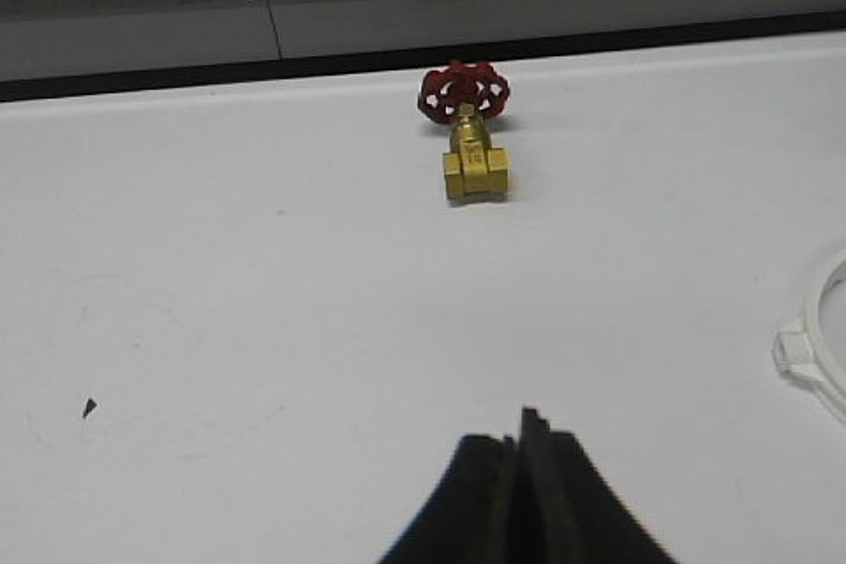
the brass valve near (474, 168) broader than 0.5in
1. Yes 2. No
1.
